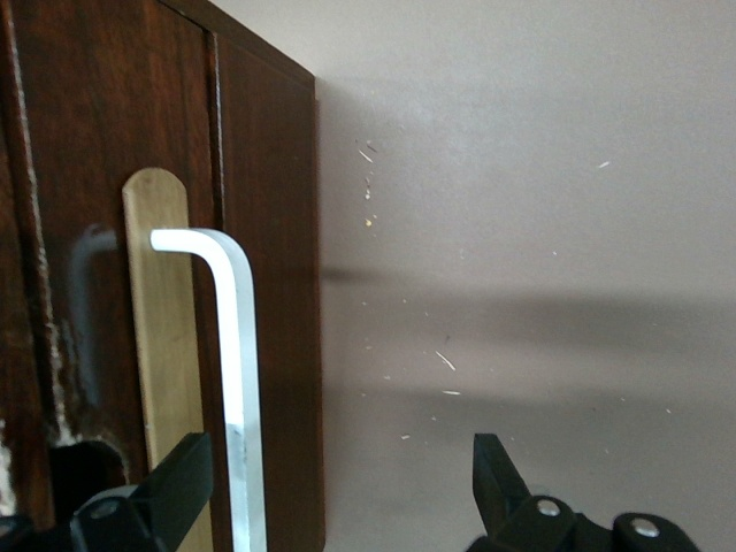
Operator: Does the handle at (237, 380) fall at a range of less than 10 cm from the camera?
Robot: no
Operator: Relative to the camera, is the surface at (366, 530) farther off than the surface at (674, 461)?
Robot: yes
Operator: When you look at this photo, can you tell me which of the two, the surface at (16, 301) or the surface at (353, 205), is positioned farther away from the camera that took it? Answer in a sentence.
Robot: The surface at (353, 205) is further.
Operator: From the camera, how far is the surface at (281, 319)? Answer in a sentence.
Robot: I'd estimate 25.2 cm.
